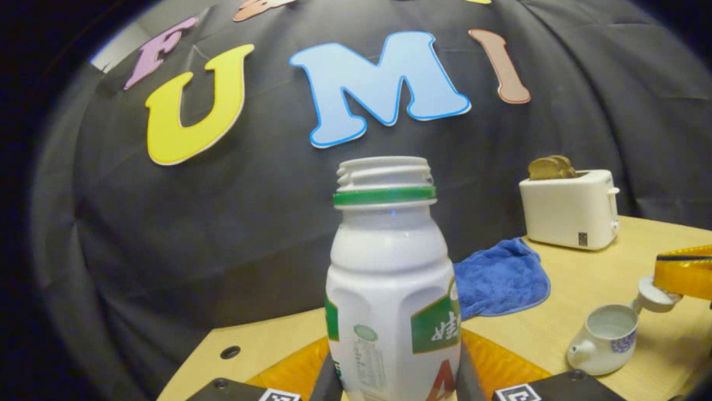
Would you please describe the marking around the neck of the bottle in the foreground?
There is a green band around the bottle's neck.

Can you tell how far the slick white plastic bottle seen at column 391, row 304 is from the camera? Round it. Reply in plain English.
Measured from the camera, the slick white plastic bottle seen at column 391, row 304 is 7 centimetres away.

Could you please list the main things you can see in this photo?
In view are a white bottle, a toaster with bread, a blue cloth, a small teapot-like or cup-like vessel, colourful letters on a dark backdrop, a light wooden table and parts of grippers.

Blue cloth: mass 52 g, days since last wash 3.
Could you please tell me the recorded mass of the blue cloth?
The recorded mass of the blue cloth is 52 g.

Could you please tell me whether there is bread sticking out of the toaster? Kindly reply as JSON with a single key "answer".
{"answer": "yes"}

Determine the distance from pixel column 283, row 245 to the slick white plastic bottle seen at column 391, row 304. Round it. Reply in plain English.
In the real scene, pixel column 283, row 245 and the slick white plastic bottle seen at column 391, row 304 are separated by 37 centimetres, point to point.

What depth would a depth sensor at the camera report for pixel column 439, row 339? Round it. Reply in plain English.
From the viewpoint of this photo, pixel column 439, row 339 is 7 centimetres away.

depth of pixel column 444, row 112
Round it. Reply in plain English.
The camera depth at pixel column 444, row 112 is 43 centimetres.

